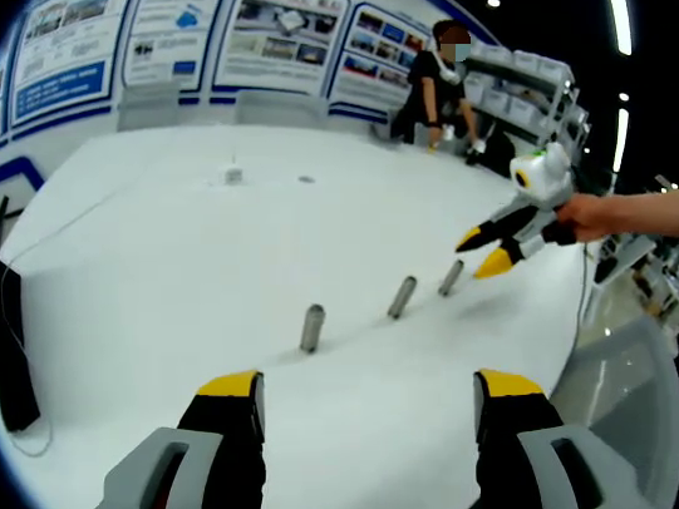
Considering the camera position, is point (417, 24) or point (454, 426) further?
point (417, 24)

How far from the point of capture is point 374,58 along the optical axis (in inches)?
78.19

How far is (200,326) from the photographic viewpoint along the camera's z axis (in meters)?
0.230

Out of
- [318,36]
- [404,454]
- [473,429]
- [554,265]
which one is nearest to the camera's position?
[404,454]

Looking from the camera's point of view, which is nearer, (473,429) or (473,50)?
(473,429)

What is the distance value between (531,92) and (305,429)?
4244 millimetres

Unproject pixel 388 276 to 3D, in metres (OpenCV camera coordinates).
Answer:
(0.068, 0.031, 0.365)

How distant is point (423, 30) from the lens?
191.6 cm

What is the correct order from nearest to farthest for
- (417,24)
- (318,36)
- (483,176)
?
(483,176), (318,36), (417,24)

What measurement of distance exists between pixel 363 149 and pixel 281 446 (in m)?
0.991

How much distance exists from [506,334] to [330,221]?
333 millimetres

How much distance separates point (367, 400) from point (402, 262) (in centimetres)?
23.4

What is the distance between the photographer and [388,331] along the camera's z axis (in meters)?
0.283

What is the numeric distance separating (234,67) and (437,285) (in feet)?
6.915

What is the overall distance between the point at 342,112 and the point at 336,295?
93.96 inches

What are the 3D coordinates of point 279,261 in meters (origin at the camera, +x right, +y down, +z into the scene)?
(-0.078, 0.009, 0.338)

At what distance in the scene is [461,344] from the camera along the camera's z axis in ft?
0.934

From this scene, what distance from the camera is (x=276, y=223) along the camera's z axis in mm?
406

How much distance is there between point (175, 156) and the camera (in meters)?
0.551

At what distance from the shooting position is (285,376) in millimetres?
214

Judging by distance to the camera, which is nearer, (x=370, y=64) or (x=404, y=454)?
(x=404, y=454)

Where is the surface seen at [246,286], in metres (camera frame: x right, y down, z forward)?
(-0.106, 0.036, 0.289)

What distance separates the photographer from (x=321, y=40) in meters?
1.690
